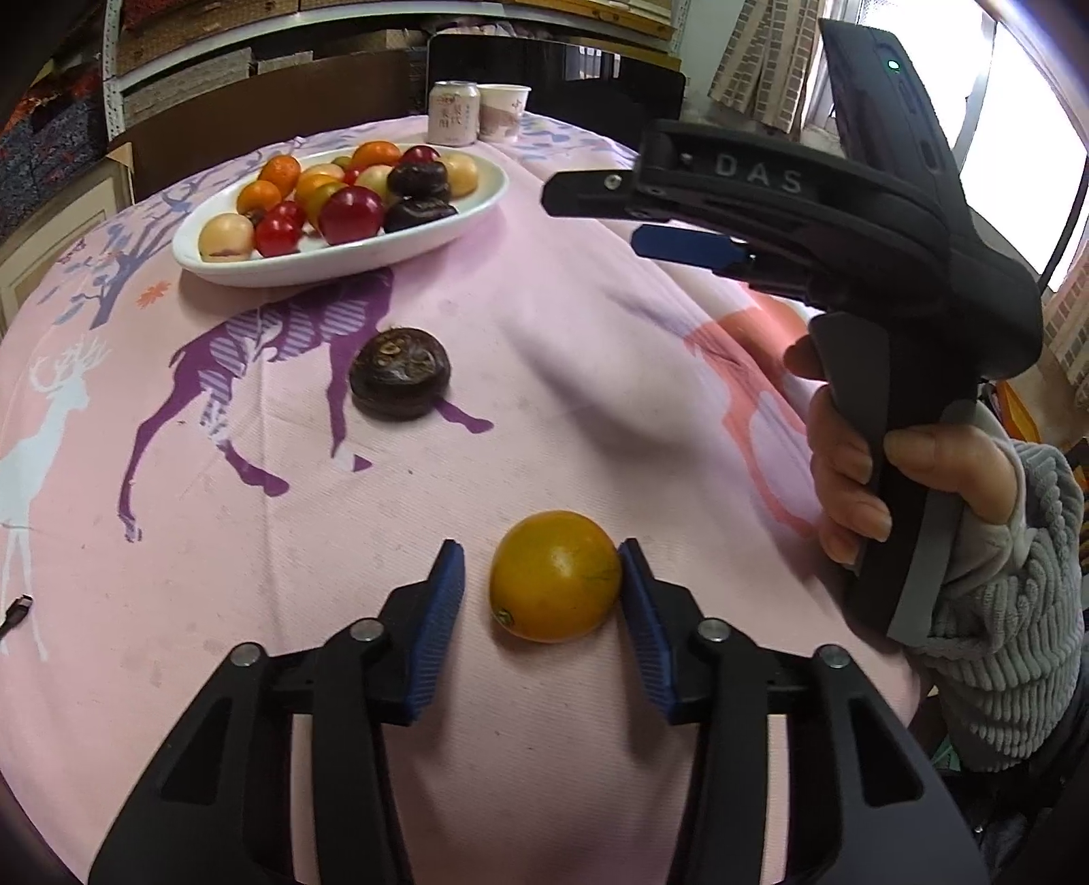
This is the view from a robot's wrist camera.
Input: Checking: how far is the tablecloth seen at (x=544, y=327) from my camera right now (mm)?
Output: Estimated at 211 millimeters.
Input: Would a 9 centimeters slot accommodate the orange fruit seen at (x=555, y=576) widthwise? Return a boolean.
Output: true
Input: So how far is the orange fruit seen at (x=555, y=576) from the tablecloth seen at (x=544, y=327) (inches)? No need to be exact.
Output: Estimated: 6 inches.
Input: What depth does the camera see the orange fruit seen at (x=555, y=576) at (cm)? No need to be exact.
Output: I'd estimate 10 centimeters.
